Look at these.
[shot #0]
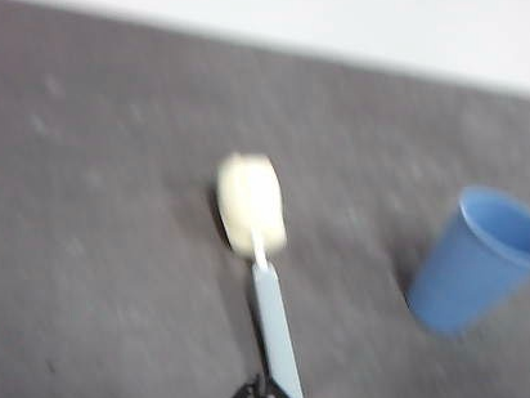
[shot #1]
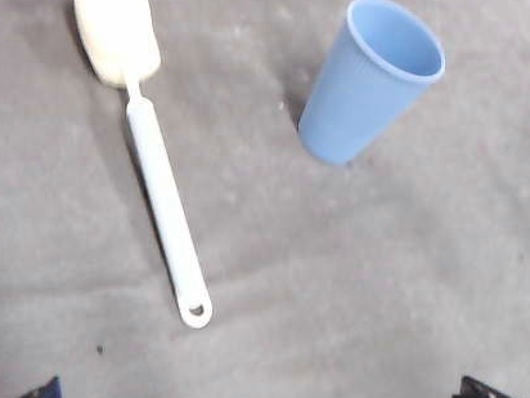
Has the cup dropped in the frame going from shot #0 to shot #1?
No
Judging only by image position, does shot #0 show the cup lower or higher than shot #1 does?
Lower
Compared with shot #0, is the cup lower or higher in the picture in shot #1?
Higher
